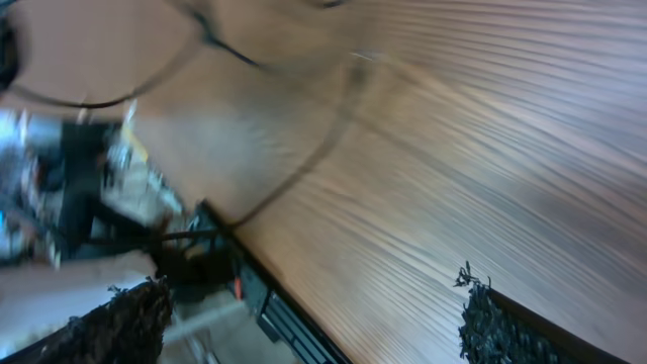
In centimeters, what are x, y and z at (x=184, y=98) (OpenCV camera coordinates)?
(-27.8, -16.8, 66.7)

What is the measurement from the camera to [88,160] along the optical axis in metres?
3.550

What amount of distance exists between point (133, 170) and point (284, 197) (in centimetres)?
346.3

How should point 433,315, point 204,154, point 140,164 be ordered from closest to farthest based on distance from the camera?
point 433,315 → point 204,154 → point 140,164

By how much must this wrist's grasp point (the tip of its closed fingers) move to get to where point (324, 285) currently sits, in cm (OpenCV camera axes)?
(0.5, 11.1, 36.0)

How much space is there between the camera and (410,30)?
0.329m

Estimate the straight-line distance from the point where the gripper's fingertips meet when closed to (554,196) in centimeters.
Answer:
25.5

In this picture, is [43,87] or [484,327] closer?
[484,327]

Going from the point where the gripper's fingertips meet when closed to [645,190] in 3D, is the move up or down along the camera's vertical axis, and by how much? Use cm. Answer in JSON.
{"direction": "up", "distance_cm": 2.8}

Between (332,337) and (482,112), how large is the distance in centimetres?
34.9

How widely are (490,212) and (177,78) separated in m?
0.639

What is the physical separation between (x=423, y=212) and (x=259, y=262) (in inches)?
12.46

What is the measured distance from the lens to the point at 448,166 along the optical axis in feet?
1.048

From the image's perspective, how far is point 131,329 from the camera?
0.076 m

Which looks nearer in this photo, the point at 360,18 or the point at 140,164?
the point at 360,18

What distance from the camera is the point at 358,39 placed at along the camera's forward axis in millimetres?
372

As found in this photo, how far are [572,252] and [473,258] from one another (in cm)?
7.8

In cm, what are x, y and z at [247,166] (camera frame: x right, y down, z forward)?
(-12.2, -2.4, 54.6)

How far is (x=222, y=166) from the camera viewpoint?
598mm

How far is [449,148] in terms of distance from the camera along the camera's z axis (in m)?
0.317

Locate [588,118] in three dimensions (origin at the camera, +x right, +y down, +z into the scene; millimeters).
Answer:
(202, -46, 244)

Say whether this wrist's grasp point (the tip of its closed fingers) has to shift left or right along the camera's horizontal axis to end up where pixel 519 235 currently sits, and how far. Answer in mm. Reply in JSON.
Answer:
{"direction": "right", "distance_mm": 174}

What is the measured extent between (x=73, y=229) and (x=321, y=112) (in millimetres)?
2115

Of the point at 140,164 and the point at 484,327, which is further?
the point at 140,164

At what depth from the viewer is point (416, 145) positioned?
340mm

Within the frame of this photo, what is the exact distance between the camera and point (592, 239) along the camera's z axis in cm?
25.0

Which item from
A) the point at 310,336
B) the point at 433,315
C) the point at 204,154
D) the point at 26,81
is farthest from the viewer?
the point at 26,81
